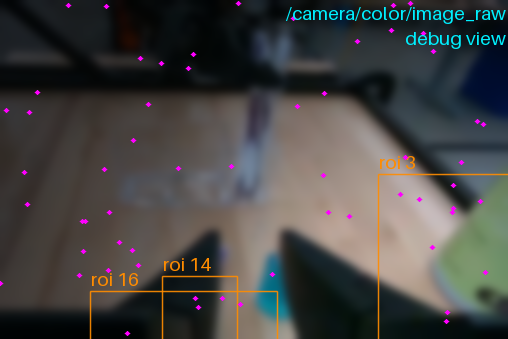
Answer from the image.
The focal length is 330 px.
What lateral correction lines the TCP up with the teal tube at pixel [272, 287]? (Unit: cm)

right 3.7 cm

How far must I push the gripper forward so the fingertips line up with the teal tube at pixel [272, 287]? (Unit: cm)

~14.5 cm

